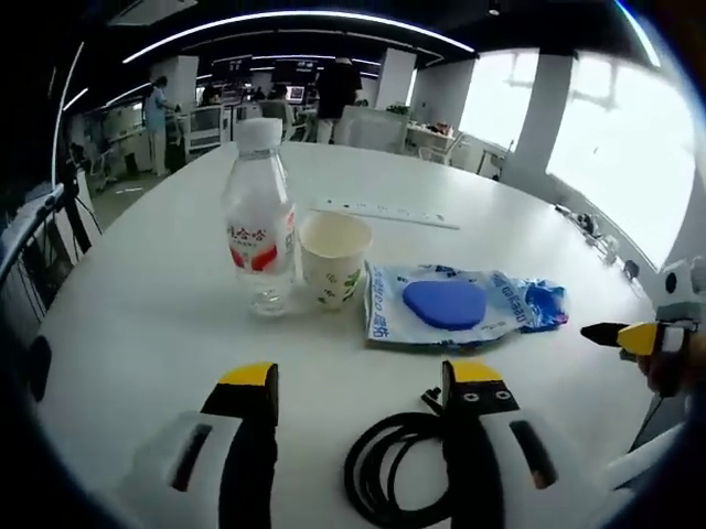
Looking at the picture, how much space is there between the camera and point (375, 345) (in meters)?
0.216

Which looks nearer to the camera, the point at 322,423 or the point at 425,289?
the point at 322,423

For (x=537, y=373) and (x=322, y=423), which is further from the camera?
(x=537, y=373)

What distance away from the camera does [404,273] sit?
293 millimetres

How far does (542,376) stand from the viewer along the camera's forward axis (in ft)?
0.643

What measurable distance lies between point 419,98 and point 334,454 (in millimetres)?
6652

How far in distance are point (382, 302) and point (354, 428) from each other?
0.132m

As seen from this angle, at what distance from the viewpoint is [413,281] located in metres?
0.284

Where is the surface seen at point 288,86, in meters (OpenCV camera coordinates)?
(-0.993, -2.404, 2.402)

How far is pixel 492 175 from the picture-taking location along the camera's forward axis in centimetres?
262.0

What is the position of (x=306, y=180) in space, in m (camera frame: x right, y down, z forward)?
(-0.129, -0.192, 0.513)

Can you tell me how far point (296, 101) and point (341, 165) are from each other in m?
2.892

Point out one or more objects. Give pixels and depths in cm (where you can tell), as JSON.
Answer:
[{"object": "wipes pack", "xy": [447, 303], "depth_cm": 25.3}, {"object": "white round table", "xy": [143, 320]}, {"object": "blue tissue pack", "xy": [541, 300], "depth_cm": 28.8}, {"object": "long white power strip", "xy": [386, 212], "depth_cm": 44.2}, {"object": "paper cup", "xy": [333, 259], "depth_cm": 18.2}, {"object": "clear water bottle", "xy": [259, 215]}]

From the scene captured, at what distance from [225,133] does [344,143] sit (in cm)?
202.5

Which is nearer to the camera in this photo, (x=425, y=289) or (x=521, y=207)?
(x=425, y=289)

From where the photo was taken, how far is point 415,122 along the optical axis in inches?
128.43

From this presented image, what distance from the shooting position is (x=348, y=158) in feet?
2.371

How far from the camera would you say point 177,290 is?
0.211m
